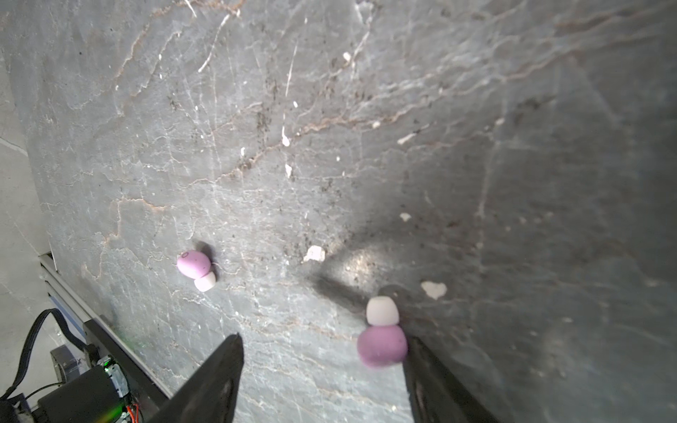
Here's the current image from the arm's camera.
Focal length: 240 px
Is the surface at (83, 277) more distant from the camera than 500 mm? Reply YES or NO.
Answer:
NO.
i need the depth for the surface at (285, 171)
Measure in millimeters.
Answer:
111 mm.
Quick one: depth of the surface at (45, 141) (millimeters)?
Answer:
276 mm.
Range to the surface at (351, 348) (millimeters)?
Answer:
113 mm.
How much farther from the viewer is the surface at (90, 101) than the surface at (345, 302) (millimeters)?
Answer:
88 mm.
